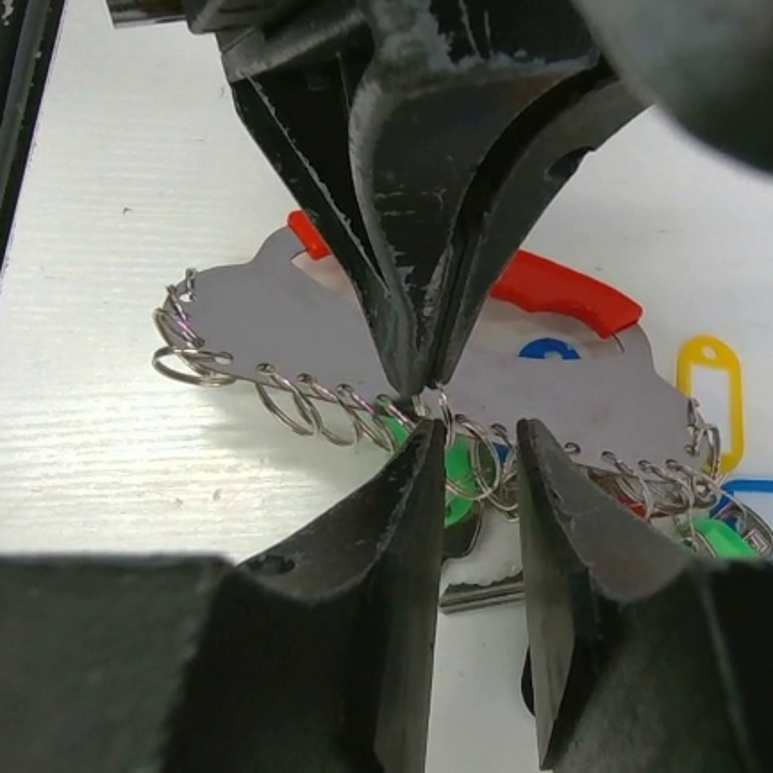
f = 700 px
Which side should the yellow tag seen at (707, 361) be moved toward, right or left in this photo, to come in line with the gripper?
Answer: Left
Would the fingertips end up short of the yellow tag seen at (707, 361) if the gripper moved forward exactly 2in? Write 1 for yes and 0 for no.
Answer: 1
